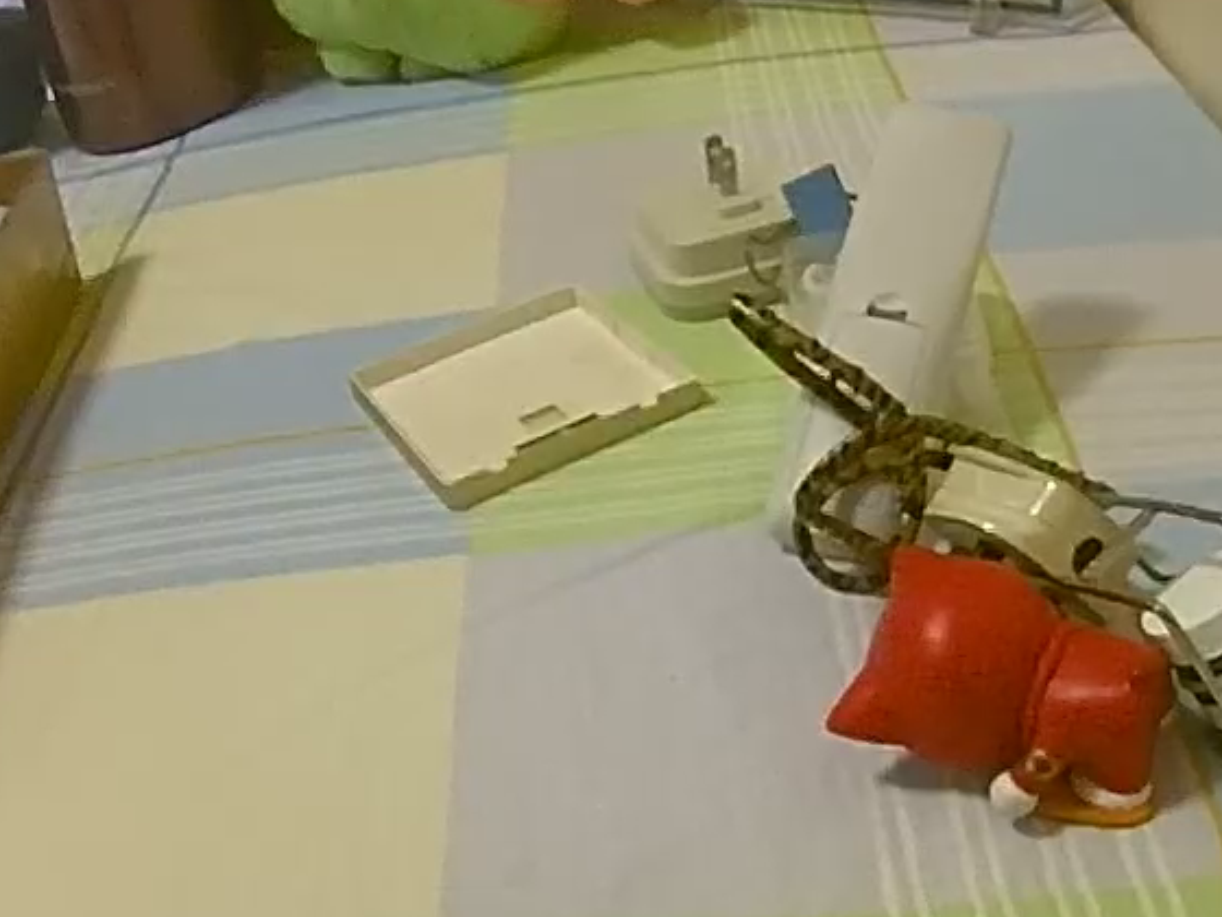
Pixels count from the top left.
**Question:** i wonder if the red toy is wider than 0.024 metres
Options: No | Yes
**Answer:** Yes

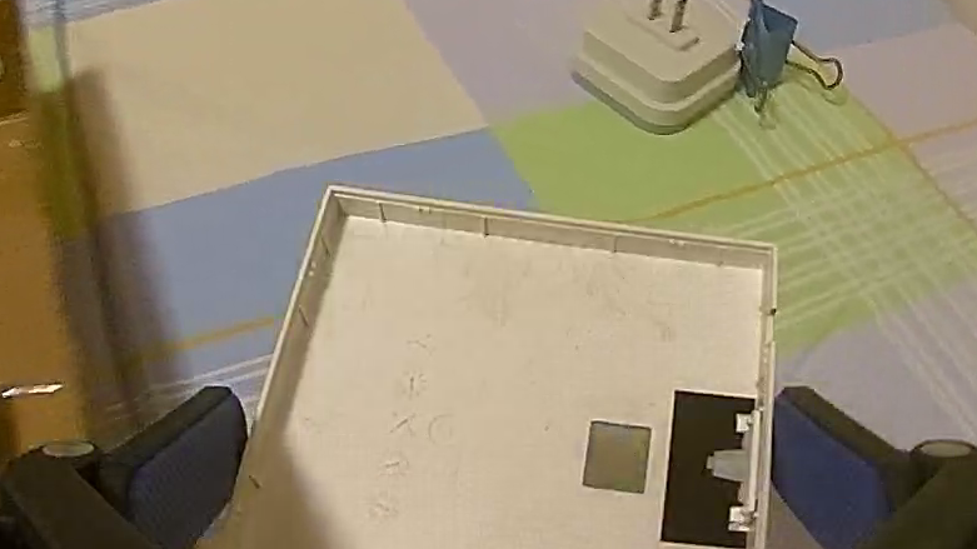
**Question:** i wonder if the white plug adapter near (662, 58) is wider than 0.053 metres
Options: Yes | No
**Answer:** Yes

